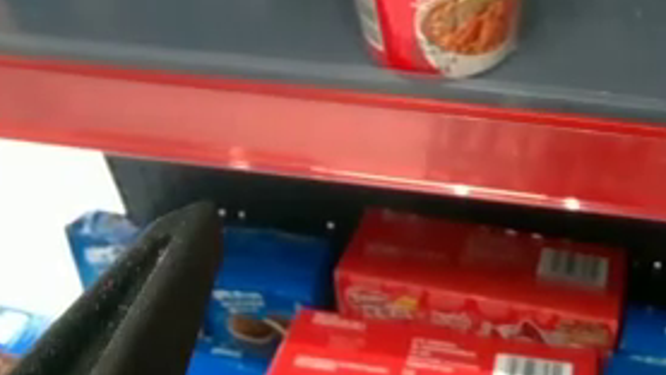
camera-to-surface at (441,241) distance - 65.5 centimetres
depth to the surface at (301,147) - 36.8 centimetres
the surface at (489,352) depth value - 57.5 centimetres
the surface at (441,241) → the surface at (597,195) length - 32.3 centimetres
